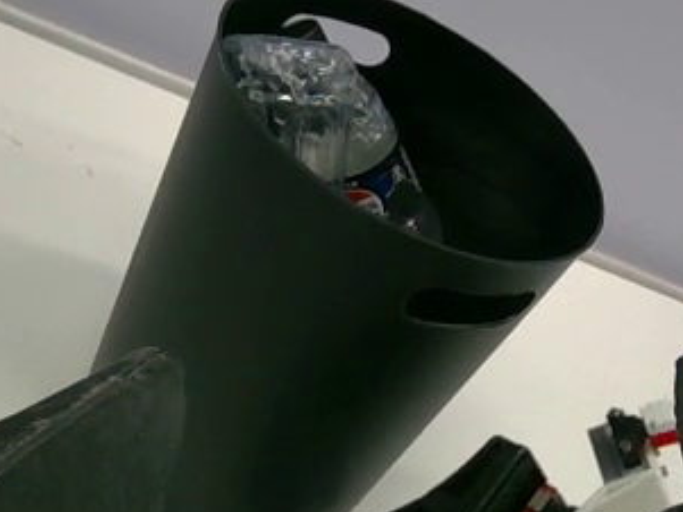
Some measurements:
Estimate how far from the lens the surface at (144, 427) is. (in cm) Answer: 13.7
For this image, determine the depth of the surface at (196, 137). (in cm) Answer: 36.8
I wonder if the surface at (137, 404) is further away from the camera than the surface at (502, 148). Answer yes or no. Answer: No.
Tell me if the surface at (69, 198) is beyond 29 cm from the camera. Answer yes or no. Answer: Yes.
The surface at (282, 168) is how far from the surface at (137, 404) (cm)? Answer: 20.2
